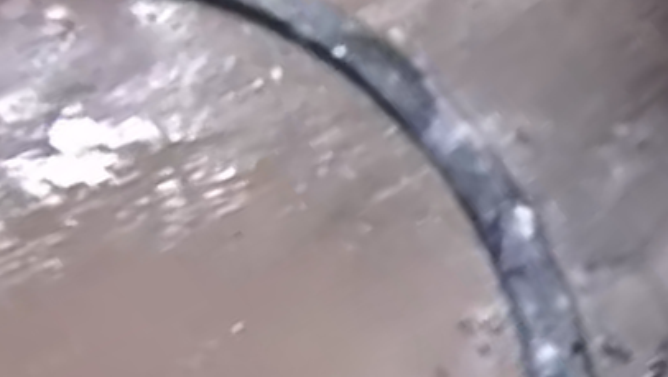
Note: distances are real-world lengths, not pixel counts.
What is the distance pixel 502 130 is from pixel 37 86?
14.85 inches

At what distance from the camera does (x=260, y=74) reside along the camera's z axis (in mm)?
1038

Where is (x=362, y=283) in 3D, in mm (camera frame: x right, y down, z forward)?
(22, 72, 959)

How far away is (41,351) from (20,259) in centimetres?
7.6

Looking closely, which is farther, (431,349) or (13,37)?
(13,37)

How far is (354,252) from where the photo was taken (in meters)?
0.970

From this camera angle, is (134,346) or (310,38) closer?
(134,346)

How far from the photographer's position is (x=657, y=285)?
936 millimetres

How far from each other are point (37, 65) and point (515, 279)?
42.8 centimetres

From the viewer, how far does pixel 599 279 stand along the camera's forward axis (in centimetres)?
94.8

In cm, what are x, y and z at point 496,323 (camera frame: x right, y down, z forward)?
(11.9, 9.9, 92.9)

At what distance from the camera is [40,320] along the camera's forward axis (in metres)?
0.950

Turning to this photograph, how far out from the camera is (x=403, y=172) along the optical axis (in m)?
0.991

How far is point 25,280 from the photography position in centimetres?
96.2

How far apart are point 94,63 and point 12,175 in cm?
11.6

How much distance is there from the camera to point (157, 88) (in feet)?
3.393

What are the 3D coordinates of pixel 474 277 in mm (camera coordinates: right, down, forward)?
(106, 67, 946)

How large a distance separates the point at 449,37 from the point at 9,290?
1.337 feet

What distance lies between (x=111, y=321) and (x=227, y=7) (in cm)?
29.1

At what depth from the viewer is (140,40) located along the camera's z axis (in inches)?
41.09
